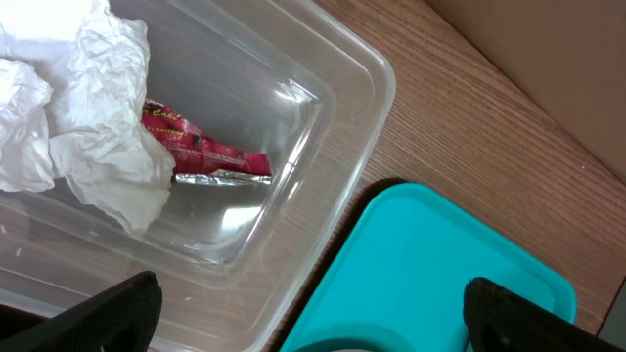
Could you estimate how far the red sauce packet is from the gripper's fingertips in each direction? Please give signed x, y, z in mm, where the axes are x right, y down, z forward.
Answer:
[-69, -42, 122]
